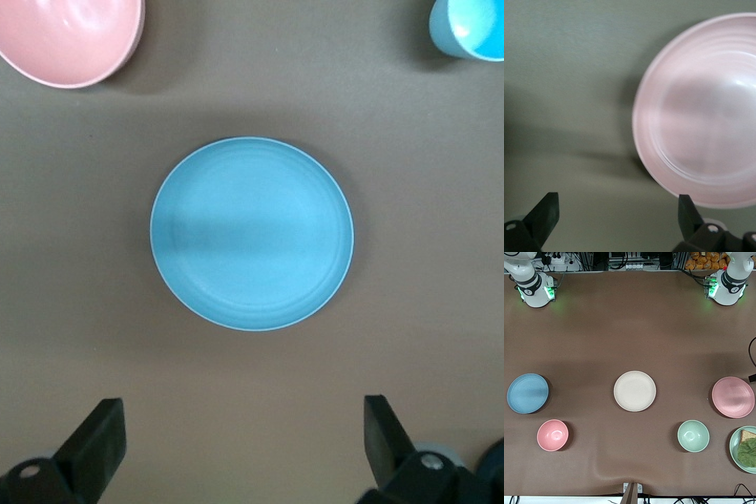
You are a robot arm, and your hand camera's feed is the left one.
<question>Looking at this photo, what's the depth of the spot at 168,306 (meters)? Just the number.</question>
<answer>0.461</answer>
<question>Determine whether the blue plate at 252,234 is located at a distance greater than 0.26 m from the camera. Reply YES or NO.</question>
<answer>YES</answer>
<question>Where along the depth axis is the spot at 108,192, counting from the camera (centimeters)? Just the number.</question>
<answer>42.4</answer>
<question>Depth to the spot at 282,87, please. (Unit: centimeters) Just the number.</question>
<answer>37.0</answer>
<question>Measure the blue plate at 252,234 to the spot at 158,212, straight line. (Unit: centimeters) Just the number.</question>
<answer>9.8</answer>
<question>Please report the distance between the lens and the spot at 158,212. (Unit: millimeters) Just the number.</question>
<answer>417</answer>
